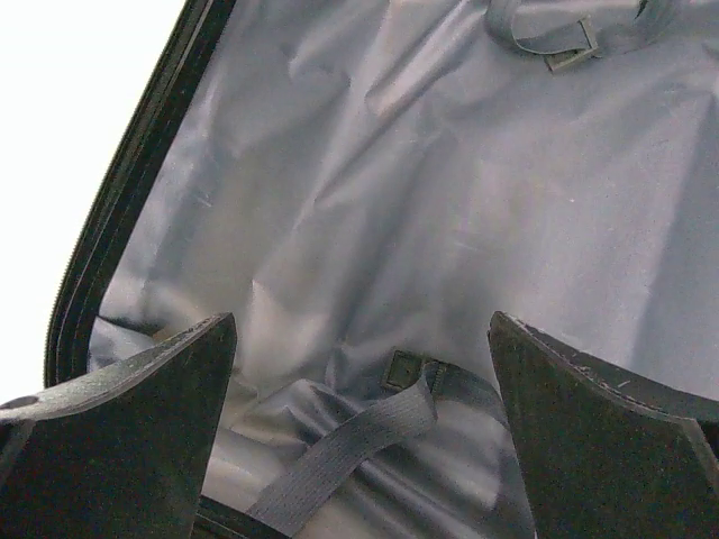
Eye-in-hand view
**hmm, the grey strap @ column 337, row 448... left of my hand or right?**
left

**For this image, determine the depth of the grey strap @ column 337, row 448.**
0.22 meters

